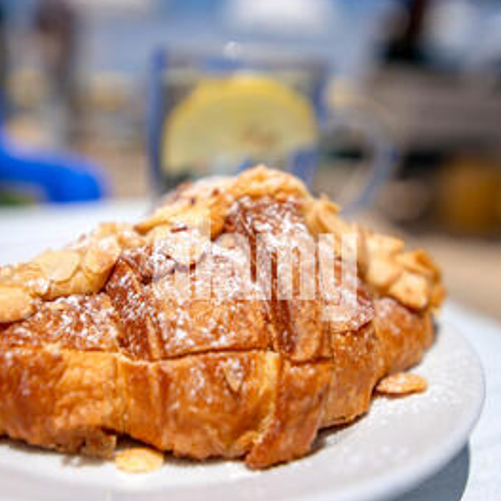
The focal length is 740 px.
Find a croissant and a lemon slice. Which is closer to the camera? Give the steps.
Croissant: at (166, 327), depth ≈ 18.0 cm
Lemon slice: at (236, 124), depth ≈ 31.5 cm
Comparison: 18.0 < 31.5
Closer to the camera: croissant
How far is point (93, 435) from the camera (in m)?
0.18
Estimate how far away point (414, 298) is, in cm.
22.4
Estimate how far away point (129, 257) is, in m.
0.20
